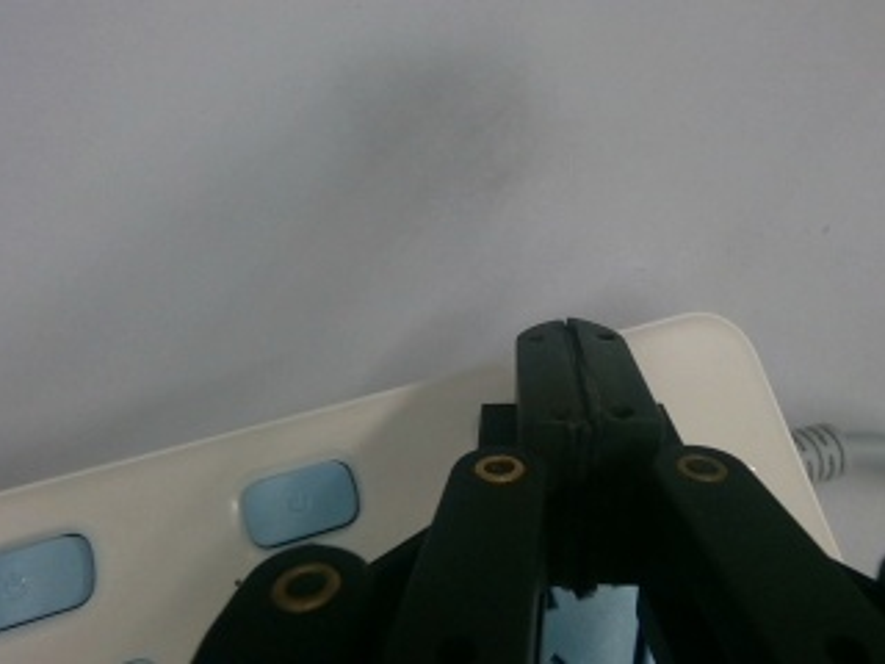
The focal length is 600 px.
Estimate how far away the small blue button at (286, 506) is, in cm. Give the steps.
Actual span ≈ 1.9 cm
Opposite edges: (244, 520), (355, 486)
Span in pixels = sqrt((355 - 244)^2 + (520 - 486)^2) = 116 px
Depth = focal length * actual span / span in pixels = 600 * 1.9 / 116 = 9.8 cm
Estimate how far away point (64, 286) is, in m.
0.136
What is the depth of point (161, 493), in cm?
9.8
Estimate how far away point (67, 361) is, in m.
0.131
